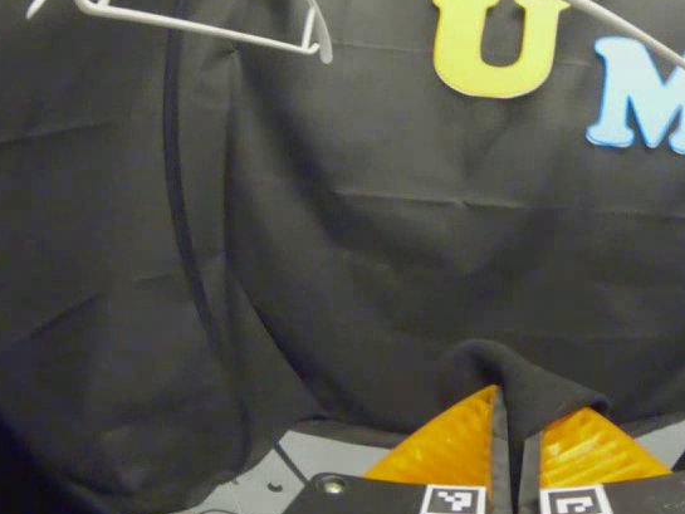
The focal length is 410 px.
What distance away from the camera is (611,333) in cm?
84.0

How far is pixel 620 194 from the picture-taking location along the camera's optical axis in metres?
0.720

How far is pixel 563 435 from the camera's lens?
0.308 feet

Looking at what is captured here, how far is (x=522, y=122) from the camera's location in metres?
0.765

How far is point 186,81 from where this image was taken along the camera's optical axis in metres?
0.883

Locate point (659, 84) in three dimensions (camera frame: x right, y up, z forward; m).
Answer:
(0.687, 0.438, 0.609)

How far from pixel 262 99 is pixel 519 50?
2.210 feet

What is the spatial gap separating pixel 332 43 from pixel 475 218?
61.8 cm

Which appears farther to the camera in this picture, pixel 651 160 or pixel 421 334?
pixel 421 334

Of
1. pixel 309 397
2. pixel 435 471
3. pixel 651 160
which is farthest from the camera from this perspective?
pixel 309 397

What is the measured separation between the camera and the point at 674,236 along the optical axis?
0.697 m

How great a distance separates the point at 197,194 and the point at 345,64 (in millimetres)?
523

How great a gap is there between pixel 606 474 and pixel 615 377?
3.591 feet

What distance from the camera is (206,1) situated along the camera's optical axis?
0.826m

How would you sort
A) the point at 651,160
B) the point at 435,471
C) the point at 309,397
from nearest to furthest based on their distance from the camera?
1. the point at 435,471
2. the point at 651,160
3. the point at 309,397

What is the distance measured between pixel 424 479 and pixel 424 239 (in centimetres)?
88.1

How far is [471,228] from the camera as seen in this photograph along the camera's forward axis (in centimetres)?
89.3

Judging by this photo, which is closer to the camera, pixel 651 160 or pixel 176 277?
pixel 651 160

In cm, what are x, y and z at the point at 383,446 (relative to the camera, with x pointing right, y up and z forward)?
(6.3, -70.0, 118.8)

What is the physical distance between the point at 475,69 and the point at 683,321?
927 mm

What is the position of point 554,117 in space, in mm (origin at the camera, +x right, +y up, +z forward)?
(449, 345, 730)

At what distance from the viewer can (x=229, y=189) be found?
1108 millimetres

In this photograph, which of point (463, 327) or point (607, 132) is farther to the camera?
point (463, 327)
